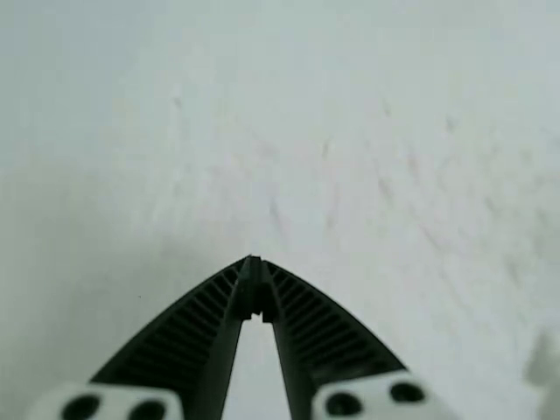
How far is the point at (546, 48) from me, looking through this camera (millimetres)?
247 mm

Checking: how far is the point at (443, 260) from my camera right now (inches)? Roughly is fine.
8 in

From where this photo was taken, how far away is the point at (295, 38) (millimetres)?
260 mm

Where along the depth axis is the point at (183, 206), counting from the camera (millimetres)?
210 mm

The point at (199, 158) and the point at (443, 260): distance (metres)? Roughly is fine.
0.14 m

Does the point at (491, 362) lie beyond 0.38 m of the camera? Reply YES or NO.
NO

